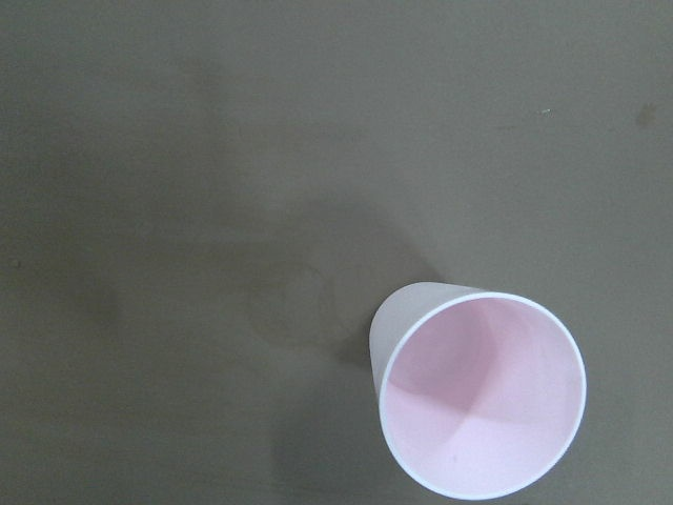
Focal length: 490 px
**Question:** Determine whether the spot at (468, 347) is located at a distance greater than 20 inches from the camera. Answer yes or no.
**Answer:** No

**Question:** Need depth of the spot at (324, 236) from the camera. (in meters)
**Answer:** 0.246 meters

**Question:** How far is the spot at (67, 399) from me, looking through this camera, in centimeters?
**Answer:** 24.2 centimeters

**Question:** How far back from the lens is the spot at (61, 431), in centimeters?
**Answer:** 24.3 centimeters

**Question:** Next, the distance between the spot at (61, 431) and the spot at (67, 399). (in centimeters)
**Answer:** 1.7 centimeters

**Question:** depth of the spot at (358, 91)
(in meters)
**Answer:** 0.240 meters

